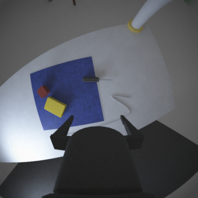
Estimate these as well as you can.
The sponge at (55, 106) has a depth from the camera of 41.9 cm.
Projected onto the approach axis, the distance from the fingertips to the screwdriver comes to 28.8 cm.
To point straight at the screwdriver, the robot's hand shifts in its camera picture up.
